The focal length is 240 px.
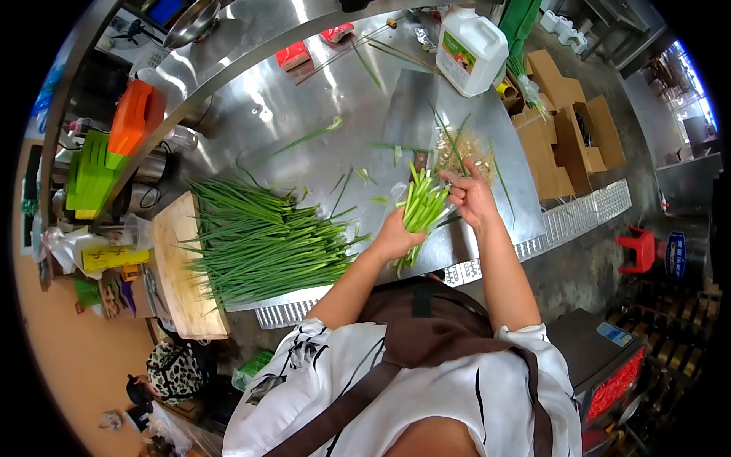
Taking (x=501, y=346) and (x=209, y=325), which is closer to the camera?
(x=501, y=346)

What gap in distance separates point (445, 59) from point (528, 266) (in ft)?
4.220

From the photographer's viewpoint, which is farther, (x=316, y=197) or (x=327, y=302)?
(x=316, y=197)

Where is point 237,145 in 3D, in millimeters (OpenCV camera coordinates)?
(-390, -250, 581)

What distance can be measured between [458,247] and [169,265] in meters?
0.924

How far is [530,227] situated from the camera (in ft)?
1.549

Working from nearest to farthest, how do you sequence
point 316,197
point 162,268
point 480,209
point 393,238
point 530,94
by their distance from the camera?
point 480,209
point 393,238
point 316,197
point 162,268
point 530,94

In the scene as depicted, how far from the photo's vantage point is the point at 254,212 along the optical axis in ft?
1.809

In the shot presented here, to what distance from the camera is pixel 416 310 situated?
1.245ft

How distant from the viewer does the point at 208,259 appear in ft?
1.906

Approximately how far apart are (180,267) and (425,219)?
2.563 ft

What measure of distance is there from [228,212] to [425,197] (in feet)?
1.733

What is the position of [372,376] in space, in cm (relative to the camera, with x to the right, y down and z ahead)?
(0.2, 13.7, 19.0)

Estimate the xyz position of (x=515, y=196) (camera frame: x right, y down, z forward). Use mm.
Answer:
(341, -78, 477)

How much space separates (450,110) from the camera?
493 millimetres

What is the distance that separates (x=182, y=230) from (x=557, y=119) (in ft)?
5.950

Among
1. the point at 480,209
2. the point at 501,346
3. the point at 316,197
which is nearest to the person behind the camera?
the point at 501,346

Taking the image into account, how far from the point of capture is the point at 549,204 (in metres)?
1.172

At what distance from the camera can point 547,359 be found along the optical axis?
199 mm

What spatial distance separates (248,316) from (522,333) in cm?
172.7

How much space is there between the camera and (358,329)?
276mm

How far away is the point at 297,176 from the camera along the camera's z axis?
551 mm
